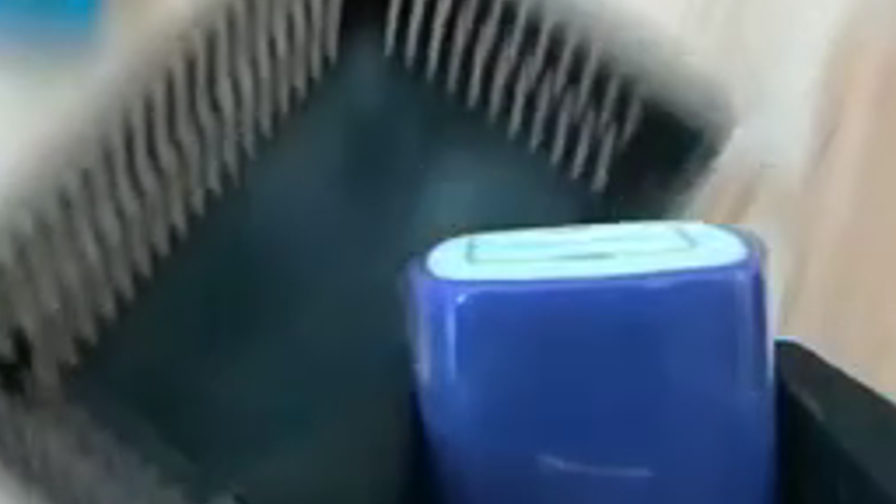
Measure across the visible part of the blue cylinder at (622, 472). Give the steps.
Actual size ~ 2.5 cm
Opposite edges: (437, 484), (775, 463)
Apparent size = sqrt((775 - 437)**2 + (484 - 463)**2) = 339 px
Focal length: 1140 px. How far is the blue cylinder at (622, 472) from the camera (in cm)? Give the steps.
Distance from the camera = focal length * actual size / apparent size = 1140 * 2.5 / 339 = 8.4 cm
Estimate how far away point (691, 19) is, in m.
0.332
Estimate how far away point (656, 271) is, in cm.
8.3
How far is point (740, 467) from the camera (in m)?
0.084
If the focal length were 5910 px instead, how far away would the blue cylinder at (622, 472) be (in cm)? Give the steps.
Distance from the camera = focal length * actual size / apparent size = 5910 * 2.5 / 339 = 43.6 cm
